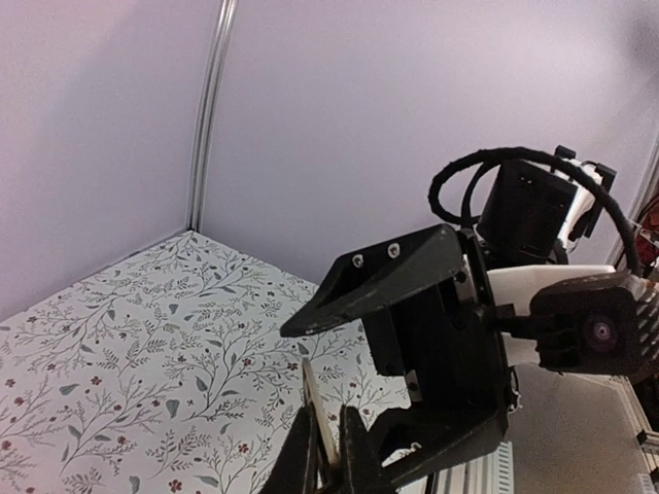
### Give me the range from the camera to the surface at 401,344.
17.4 cm

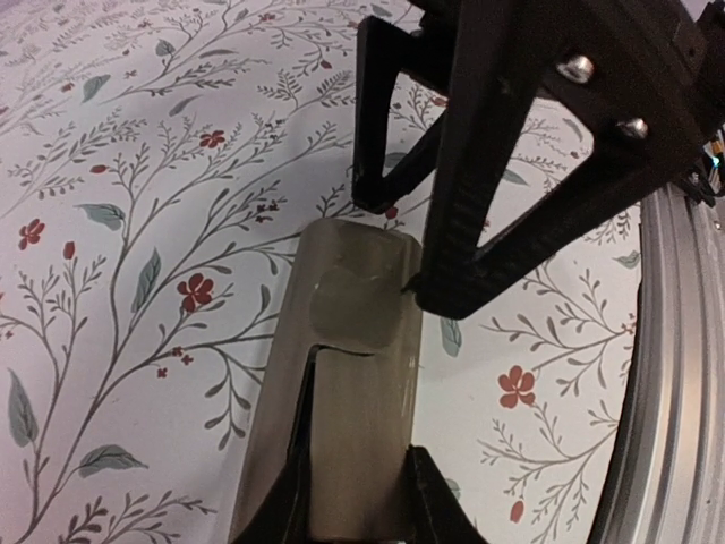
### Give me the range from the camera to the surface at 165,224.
15.2 cm

